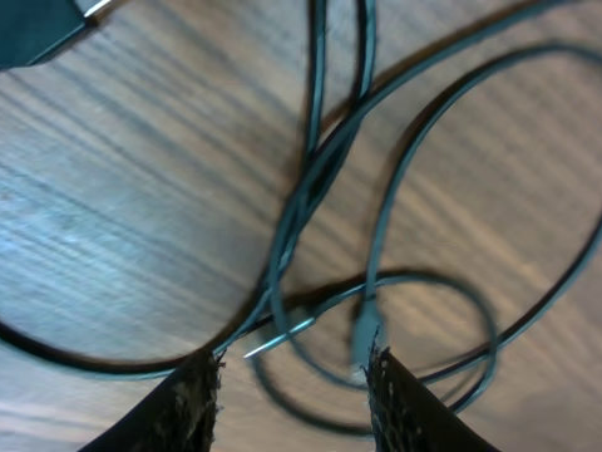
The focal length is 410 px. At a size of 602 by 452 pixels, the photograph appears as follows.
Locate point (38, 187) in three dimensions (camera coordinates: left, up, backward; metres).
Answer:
(0.082, 0.012, -0.125)

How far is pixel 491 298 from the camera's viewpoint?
0.610 feet

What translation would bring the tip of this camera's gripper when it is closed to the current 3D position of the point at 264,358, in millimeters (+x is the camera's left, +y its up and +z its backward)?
(14, -24, -82)

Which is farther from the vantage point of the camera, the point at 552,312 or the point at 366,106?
the point at 552,312

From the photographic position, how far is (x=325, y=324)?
0.572 feet

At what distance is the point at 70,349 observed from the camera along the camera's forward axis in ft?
0.511

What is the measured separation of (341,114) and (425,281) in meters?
0.080

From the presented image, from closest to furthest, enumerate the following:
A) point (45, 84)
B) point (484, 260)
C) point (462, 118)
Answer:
point (45, 84), point (462, 118), point (484, 260)

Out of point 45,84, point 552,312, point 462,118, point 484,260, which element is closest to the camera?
point 45,84

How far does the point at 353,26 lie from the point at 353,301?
104 millimetres

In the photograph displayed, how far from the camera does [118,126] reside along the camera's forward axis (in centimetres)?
12.1

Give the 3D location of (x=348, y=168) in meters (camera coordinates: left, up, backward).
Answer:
(-0.016, 0.020, -0.142)

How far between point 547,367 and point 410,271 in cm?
11.6

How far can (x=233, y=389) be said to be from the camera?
18.3 centimetres

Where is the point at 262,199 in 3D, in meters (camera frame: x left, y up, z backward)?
(0.013, 0.009, -0.141)

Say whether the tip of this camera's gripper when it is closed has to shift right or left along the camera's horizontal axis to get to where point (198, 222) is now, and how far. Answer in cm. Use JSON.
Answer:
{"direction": "left", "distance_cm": 3.4}

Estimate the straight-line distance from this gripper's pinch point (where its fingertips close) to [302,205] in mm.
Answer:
61

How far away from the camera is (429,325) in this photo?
0.187 meters

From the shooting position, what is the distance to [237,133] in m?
0.129

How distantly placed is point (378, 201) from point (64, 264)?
0.369 ft

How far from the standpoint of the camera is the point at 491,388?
0.719 feet

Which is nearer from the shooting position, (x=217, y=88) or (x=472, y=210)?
(x=217, y=88)

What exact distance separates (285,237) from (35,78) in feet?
0.288

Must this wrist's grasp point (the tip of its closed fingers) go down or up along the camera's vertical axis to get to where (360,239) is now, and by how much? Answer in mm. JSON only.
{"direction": "up", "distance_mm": 29}

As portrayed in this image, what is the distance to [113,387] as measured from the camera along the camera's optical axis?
16.9 centimetres

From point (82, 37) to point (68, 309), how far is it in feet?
0.308
